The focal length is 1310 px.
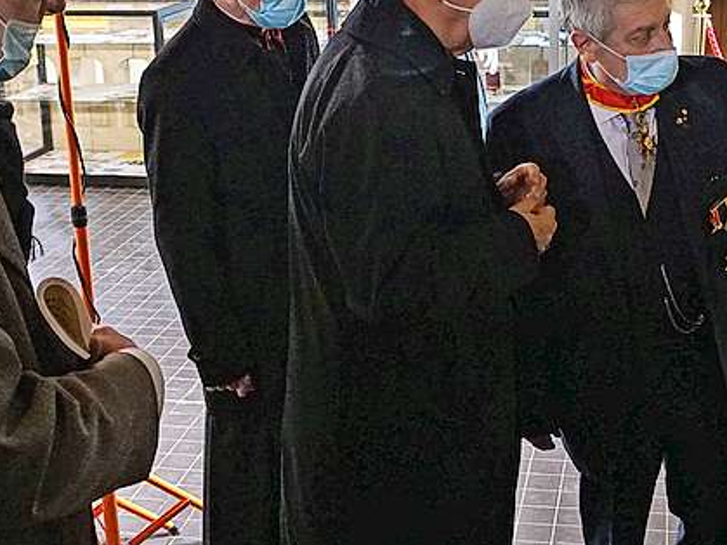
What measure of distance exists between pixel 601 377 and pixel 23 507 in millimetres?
1645

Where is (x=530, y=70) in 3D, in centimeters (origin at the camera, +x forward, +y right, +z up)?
(661, 85, 103)

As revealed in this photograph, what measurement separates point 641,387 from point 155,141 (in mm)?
1315

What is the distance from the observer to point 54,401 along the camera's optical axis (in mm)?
1676

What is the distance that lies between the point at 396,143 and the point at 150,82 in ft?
3.83

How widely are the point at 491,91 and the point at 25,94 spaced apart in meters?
5.37

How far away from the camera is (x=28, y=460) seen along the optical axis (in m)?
1.63

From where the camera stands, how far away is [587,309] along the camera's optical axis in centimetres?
295

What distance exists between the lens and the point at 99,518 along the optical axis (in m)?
4.45

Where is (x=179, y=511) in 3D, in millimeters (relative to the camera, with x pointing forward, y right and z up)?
(4575, -631, -822)

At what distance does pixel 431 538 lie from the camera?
8.20 ft

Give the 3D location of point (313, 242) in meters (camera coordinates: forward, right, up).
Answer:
(2.41, -0.09, 0.06)

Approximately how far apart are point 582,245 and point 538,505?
1.91 metres

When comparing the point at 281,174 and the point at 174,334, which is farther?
the point at 174,334

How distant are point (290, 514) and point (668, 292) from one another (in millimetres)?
988

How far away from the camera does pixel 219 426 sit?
3.38 metres

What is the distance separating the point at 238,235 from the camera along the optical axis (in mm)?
3264

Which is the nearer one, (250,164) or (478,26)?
(478,26)

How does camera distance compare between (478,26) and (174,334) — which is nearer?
(478,26)

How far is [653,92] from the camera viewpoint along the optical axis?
2.90 meters

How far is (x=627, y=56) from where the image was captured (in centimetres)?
286

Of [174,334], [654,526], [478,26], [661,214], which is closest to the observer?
[478,26]

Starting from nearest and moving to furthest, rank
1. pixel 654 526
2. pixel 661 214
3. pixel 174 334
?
pixel 661 214
pixel 654 526
pixel 174 334
